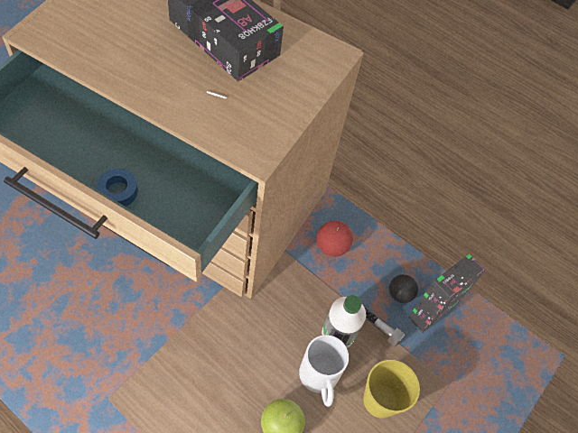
Range to the box at <446, 292>, in mm? No need to be exact.
Answer: Approximately 1110 millimetres.
Any idea how far the box at <446, 292> is from the cup at <390, 389>, in mm? No need to be exact.
Answer: Approximately 220 millimetres.
Next, the distance between point <571, 290> and point <339, 392>. [mm] No need to be exact.
Answer: Approximately 1365 millimetres.
Point <351, 339> closer than 2000 millimetres to the lens? Yes or no?
Answer: Yes.
Quick one: depth of the cup at <390, 389>, in mm? No need to be exact.
Answer: Approximately 1186 millimetres.
I need to know: is point <339, 392> nearer the camera than point <571, 290> is? Yes or no?
Answer: Yes.
depth of point <31, 106>
[mm] No need to be exact.
Answer: Approximately 1018 millimetres.
How far from the camera would you say the mug at <325, 362> is, in mm? No need to be exact.
Answer: Approximately 1199 millimetres.
